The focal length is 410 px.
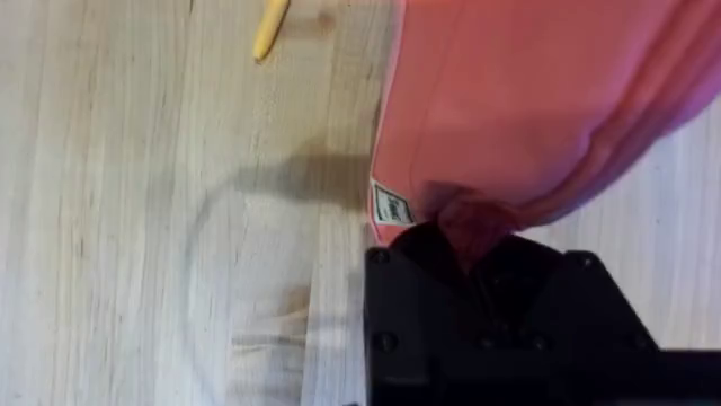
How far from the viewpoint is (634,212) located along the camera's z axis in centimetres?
24.4

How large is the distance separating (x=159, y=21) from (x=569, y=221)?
28.1 centimetres

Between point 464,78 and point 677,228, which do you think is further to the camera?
point 677,228

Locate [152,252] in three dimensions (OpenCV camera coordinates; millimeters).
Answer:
(-128, 28, 256)

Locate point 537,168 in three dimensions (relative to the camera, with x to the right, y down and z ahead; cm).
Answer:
(7.0, -1.5, 15.9)

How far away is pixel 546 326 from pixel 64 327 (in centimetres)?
28.1

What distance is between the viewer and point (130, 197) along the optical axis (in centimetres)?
25.7

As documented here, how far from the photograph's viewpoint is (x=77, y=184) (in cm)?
25.9

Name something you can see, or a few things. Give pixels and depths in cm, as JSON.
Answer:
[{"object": "bag", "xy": [508, 102], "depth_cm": 16.1}, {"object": "pen", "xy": [270, 27], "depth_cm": 24.9}]

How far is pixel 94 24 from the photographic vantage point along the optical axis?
0.851ft

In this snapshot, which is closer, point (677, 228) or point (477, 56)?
point (477, 56)

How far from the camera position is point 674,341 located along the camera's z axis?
0.796 ft

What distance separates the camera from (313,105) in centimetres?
25.3

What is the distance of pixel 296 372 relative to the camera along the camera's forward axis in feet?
0.825

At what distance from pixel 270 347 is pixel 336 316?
0.147 feet

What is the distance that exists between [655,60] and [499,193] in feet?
0.216

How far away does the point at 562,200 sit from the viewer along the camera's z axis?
162 mm

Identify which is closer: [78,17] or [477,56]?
[477,56]
